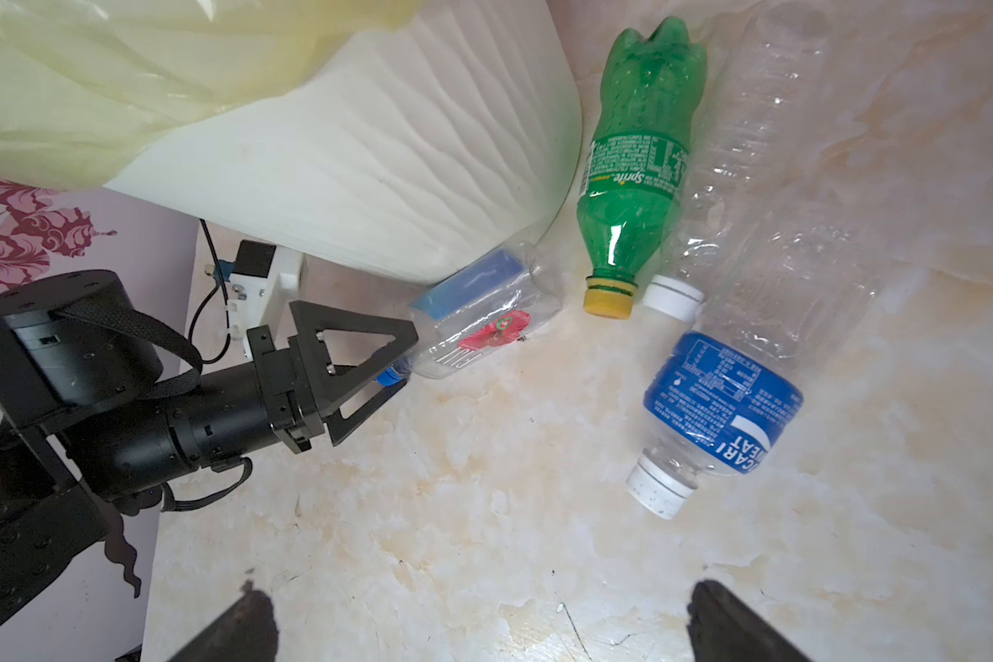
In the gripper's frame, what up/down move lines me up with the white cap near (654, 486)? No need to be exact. Down 72 millimetres
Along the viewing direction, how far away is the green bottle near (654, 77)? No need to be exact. About 248 millimetres
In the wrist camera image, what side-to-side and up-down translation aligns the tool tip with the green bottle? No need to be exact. Right 104 millimetres; up 114 millimetres
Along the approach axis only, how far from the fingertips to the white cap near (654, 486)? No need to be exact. About 115 millimetres
